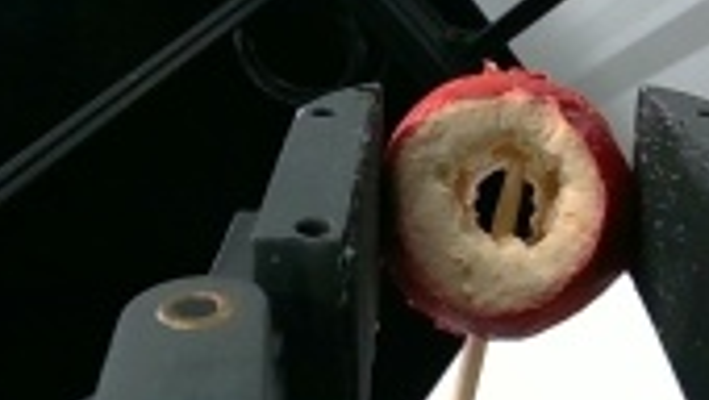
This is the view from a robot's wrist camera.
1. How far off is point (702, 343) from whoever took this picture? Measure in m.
That's 0.083 m.
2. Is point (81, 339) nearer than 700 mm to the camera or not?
No.
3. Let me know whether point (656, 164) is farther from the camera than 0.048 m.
Yes.
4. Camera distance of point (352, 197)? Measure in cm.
Close to 8.2 cm.
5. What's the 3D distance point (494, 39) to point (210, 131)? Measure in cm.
It's about 47.3 cm.
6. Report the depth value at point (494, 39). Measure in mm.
I'd estimate 1444 mm.
